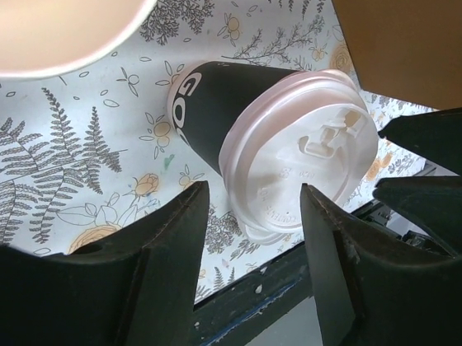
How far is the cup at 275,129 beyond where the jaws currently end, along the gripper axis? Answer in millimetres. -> 15
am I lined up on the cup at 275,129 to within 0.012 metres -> nope
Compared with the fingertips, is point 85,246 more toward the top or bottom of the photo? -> bottom
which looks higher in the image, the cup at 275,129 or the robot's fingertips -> the cup at 275,129
